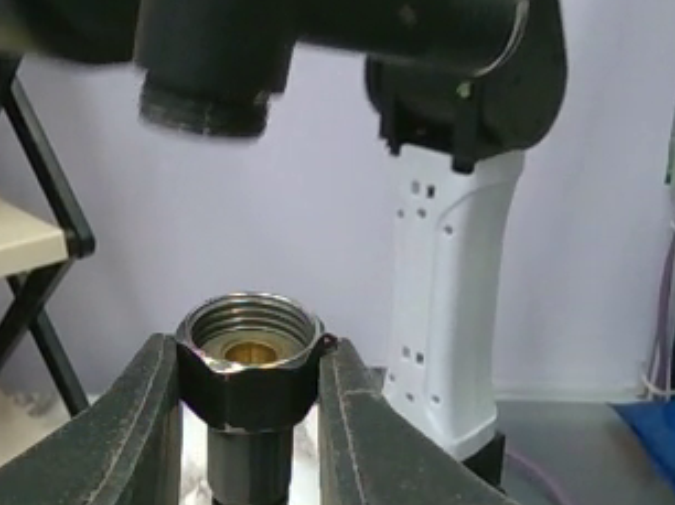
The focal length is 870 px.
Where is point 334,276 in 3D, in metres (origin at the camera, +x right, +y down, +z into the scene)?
(-0.004, 0.024, 0.871)

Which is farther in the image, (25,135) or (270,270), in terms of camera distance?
(270,270)

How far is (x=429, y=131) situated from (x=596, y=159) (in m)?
0.405

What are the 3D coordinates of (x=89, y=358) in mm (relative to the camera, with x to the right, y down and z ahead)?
(-264, 113, 906)

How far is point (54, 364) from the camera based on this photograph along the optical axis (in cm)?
75.2

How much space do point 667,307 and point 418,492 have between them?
32.02 inches

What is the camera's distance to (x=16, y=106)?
0.677 meters

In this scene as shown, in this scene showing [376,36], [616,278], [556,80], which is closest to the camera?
[376,36]

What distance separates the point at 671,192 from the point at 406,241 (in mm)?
430

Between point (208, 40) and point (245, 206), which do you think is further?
point (245, 206)

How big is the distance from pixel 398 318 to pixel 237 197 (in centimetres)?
36.6

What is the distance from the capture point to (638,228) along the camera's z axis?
0.838 meters

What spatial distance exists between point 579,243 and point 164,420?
0.777m

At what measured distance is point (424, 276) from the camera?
48.8cm

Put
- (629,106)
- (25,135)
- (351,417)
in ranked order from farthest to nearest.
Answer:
(629,106), (25,135), (351,417)

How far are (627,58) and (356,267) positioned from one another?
0.316 m

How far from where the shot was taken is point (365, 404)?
0.115 m

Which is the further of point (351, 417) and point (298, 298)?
point (298, 298)

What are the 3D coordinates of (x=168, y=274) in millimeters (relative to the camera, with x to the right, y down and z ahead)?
(-172, 23, 871)

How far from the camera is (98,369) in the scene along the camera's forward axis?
0.912 metres

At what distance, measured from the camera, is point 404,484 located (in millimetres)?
89

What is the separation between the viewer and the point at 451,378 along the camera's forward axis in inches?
19.83

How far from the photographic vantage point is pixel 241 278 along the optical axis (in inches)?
34.37
